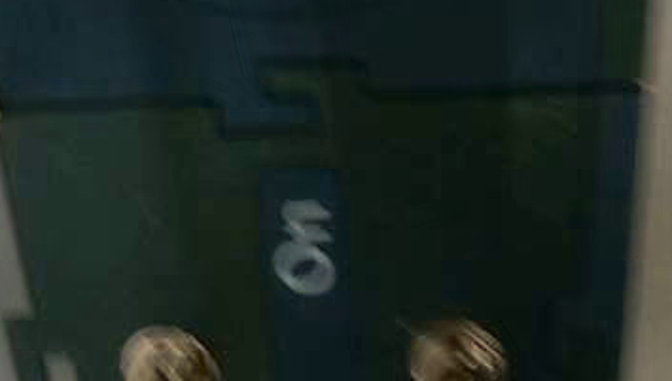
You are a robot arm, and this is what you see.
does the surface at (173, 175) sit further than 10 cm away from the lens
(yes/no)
yes
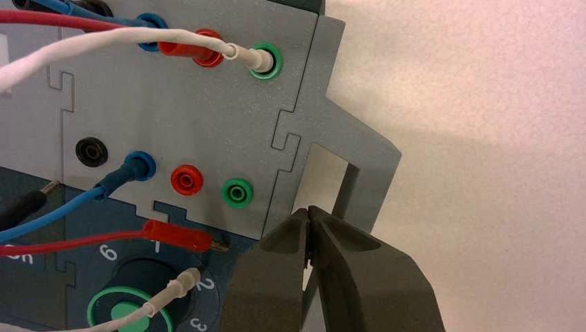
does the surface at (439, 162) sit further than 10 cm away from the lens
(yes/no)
yes
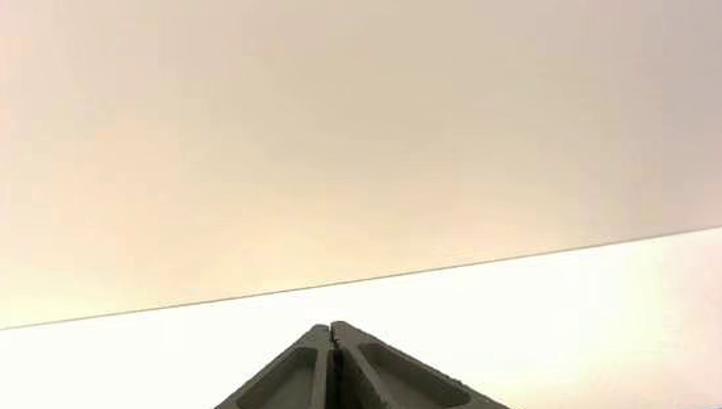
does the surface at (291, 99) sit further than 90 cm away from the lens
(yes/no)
no
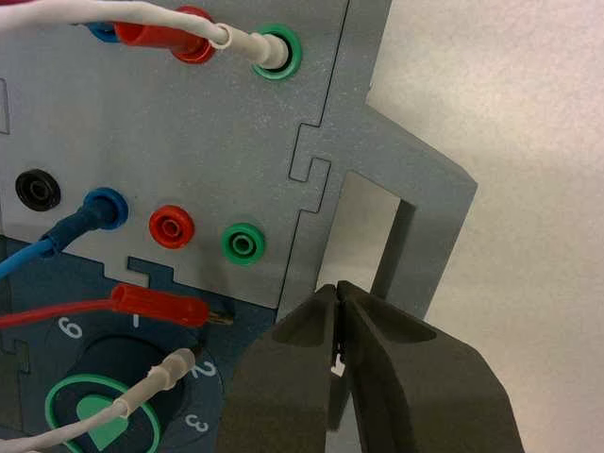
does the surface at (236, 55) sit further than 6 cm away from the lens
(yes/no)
yes
